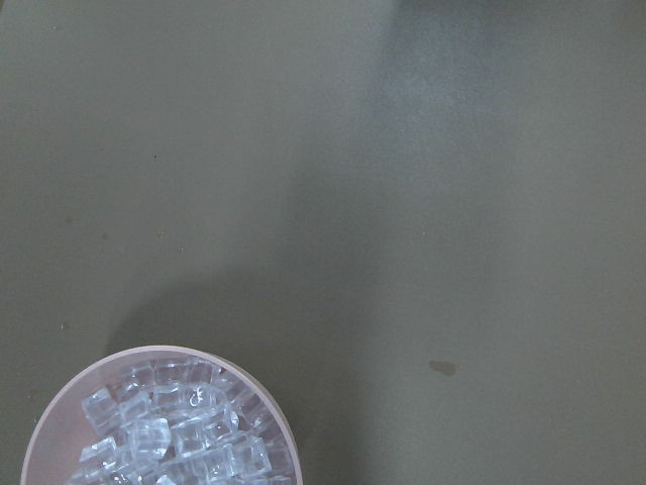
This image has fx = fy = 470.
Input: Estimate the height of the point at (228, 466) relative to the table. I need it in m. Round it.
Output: It's 0.06 m up.
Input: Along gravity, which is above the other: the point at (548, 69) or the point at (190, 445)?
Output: The point at (190, 445) is higher.
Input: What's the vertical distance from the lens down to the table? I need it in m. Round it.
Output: It's 0.41 m up.
